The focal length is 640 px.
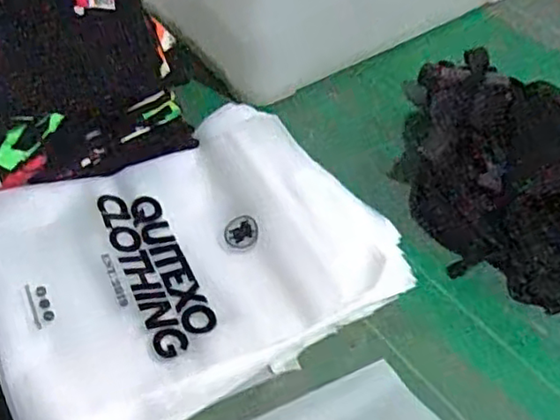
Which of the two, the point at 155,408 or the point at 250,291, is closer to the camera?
the point at 155,408

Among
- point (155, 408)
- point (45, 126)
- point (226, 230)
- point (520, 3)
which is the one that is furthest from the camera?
point (520, 3)

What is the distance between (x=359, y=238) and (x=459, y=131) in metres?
0.245

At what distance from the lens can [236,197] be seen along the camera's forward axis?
70.1cm

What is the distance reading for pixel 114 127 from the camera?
70.7 cm

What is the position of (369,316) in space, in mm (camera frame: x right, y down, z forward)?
(87, 108, 678)

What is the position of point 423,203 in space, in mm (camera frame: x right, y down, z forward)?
(157, -7, 778)

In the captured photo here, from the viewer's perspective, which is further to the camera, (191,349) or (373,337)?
(373,337)

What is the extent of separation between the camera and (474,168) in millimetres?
790

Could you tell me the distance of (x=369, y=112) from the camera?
0.863 meters

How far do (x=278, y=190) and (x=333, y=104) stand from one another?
22.3 centimetres

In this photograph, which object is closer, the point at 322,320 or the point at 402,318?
the point at 322,320

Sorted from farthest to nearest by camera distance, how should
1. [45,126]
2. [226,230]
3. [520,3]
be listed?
[520,3]
[226,230]
[45,126]

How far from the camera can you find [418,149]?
81.8 centimetres

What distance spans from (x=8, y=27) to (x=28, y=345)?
327 millimetres

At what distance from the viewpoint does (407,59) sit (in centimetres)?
91.6

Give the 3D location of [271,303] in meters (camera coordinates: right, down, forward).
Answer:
(-0.010, 0.090, 0.632)

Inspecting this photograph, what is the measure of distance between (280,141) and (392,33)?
0.614 m

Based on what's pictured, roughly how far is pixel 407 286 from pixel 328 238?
0.092 m

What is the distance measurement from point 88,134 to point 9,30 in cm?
13.4

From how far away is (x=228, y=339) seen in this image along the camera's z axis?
0.608 m

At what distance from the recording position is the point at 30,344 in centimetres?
57.5

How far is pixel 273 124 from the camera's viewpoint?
2.456 feet
